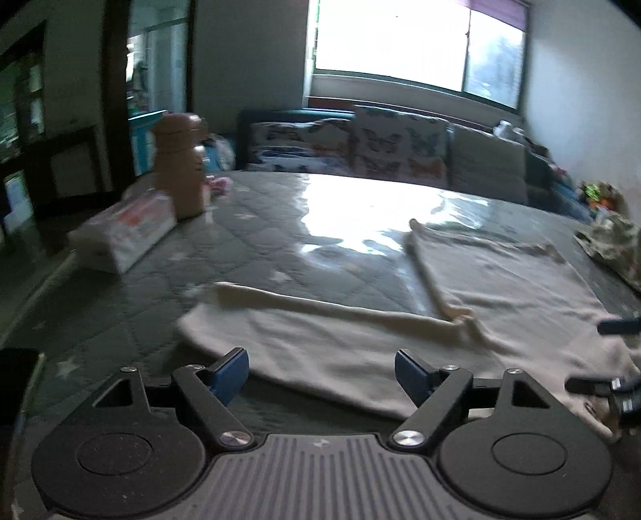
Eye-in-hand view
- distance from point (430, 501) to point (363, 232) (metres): 0.37
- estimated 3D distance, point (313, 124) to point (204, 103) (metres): 0.82
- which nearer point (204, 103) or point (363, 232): point (363, 232)
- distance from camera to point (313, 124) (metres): 1.60
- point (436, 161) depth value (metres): 1.65
